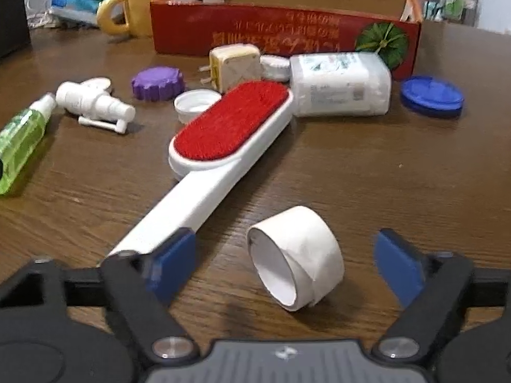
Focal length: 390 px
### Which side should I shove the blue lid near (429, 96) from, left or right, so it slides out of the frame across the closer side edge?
left

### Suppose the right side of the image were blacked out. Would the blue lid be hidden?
yes

